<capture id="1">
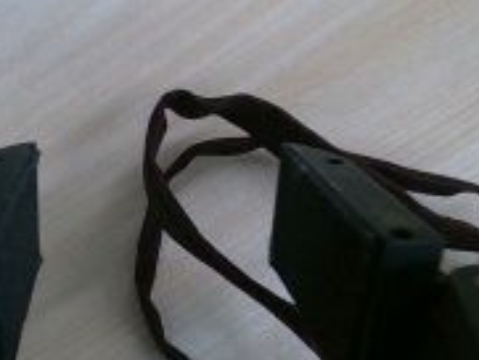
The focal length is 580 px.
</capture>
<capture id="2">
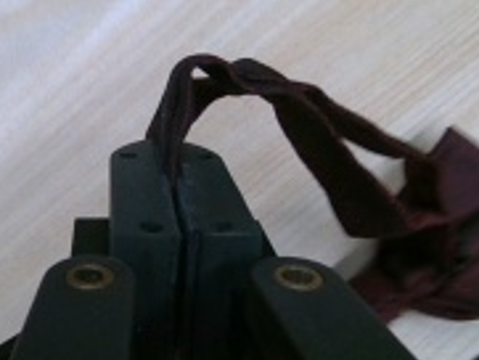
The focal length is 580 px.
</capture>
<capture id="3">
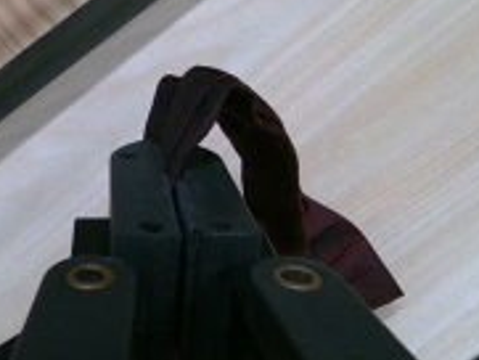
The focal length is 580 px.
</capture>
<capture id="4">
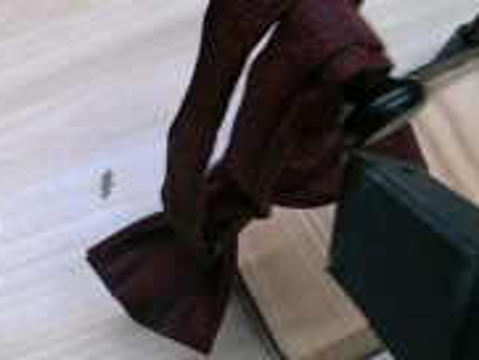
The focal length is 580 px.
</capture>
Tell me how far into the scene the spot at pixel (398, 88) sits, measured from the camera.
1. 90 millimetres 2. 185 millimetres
1
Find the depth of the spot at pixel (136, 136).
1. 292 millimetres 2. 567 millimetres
1
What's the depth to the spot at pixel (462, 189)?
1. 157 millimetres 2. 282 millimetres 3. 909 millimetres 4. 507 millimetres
2
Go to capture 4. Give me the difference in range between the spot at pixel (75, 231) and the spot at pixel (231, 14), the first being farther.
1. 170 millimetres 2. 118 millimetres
1
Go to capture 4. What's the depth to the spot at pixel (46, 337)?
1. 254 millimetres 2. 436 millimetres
1
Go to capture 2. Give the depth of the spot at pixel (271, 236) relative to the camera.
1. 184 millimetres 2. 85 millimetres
1
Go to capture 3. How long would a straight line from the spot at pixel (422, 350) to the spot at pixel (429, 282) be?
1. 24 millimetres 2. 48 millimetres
1
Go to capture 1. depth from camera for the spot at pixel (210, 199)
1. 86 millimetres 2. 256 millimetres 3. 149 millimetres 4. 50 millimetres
3
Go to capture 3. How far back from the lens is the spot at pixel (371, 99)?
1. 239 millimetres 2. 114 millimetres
1
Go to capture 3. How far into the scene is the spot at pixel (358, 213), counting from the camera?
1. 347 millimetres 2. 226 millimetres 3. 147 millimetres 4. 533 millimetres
2
